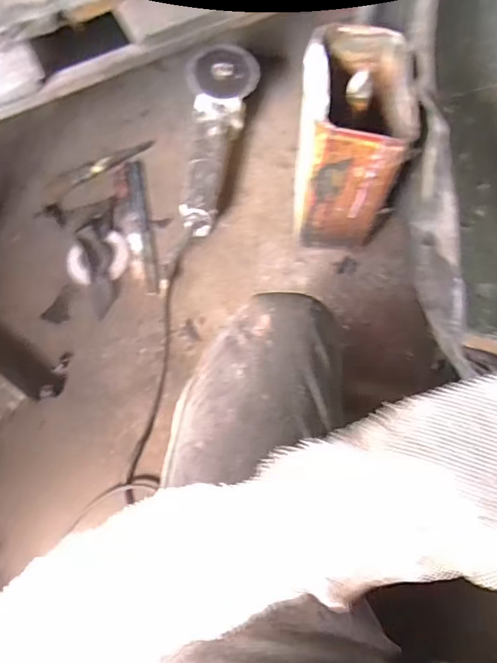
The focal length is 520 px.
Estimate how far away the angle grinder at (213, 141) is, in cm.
80.9
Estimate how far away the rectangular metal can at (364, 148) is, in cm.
70.9
